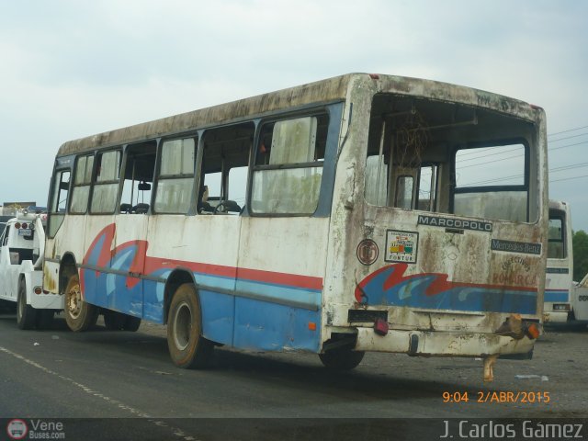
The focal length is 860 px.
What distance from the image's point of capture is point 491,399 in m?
9.09

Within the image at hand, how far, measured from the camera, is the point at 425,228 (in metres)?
8.55

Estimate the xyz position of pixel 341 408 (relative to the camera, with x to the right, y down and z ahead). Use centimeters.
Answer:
(44, 177, 805)

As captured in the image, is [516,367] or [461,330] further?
[516,367]

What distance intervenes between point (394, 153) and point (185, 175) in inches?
117

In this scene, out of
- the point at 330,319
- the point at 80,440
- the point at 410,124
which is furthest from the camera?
the point at 410,124

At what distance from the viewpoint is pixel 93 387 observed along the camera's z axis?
893cm

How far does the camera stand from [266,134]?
940cm

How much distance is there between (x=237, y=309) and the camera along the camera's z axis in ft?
31.3

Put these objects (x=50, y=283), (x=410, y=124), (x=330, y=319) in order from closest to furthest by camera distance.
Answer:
(x=330, y=319) < (x=410, y=124) < (x=50, y=283)

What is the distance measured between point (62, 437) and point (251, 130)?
14.7 feet

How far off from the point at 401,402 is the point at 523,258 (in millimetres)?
2094

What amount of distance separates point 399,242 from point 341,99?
4.91 ft

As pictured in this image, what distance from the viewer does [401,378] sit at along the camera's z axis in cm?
1104

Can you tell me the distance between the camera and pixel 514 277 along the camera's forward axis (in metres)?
9.13

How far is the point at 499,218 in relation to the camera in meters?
9.48

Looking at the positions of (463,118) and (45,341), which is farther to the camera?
(45,341)

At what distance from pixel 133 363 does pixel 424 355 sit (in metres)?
4.54

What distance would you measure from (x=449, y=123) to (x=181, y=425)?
182 inches

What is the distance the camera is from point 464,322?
8.79 m

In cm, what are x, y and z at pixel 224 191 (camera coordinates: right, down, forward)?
(-87, -37, 1080)

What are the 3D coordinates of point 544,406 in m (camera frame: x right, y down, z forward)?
(2.52, 1.87, 8.61)

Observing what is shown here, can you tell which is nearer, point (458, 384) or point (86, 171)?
point (458, 384)
